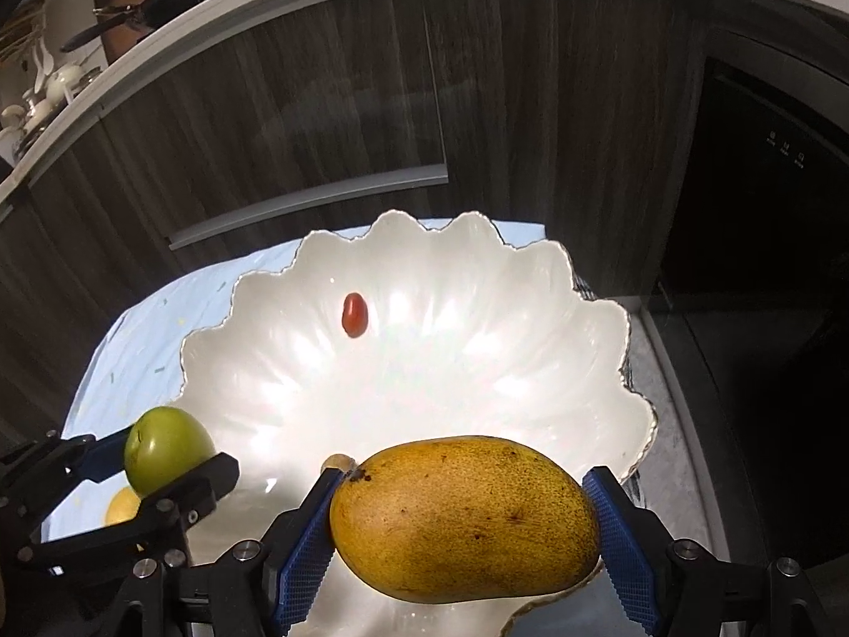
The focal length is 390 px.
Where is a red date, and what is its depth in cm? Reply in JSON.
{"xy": [353, 309], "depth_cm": 27.5}
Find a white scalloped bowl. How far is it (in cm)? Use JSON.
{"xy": [478, 340], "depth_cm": 26.2}
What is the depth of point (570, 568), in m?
0.089
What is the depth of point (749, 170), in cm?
35.1
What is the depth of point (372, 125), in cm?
48.8
